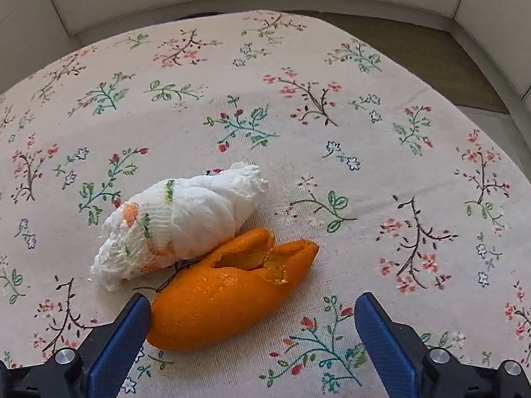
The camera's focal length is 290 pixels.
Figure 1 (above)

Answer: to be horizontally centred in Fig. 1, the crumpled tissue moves right.
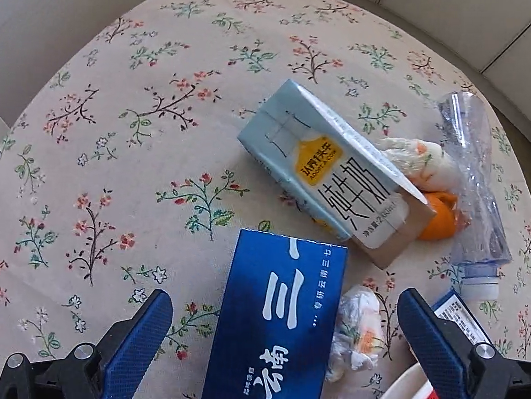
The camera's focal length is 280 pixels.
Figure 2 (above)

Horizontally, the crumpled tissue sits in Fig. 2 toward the right.
